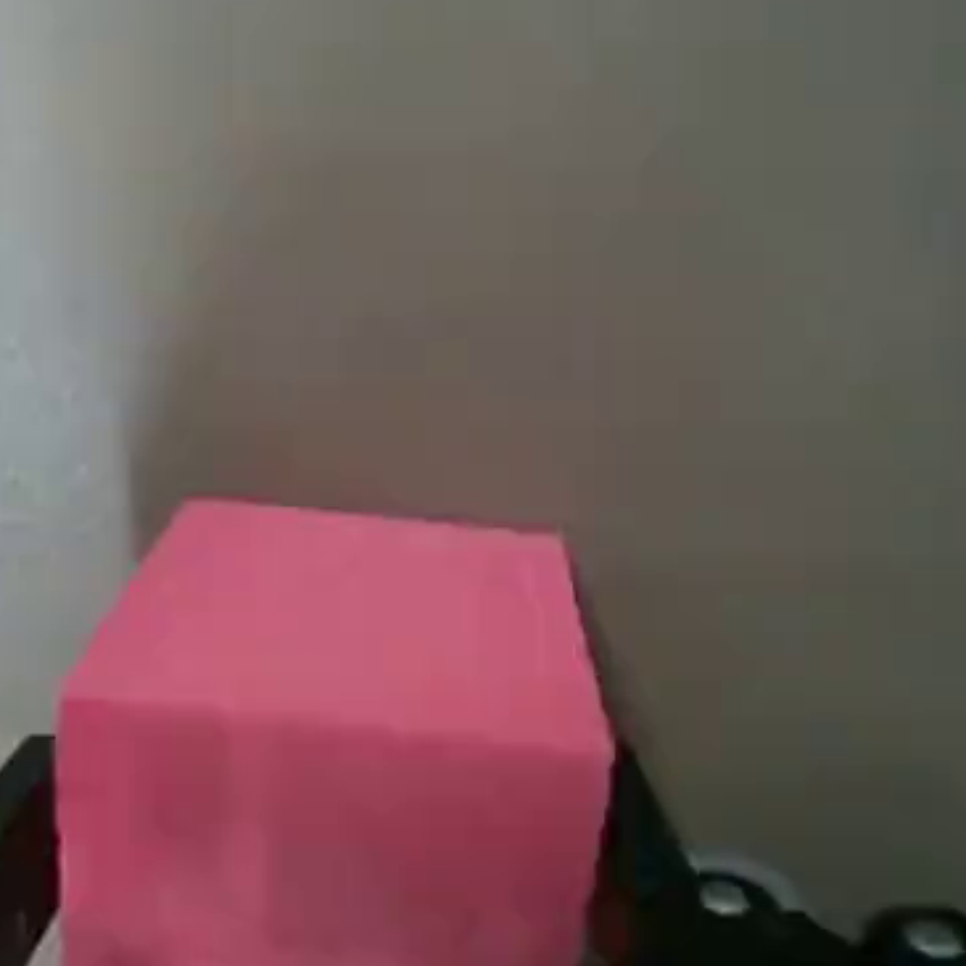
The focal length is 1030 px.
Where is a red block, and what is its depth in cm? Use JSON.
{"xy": [333, 758], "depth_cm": 10.6}
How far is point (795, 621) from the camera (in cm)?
16.3
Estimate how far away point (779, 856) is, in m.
0.176
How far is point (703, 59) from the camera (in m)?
0.139
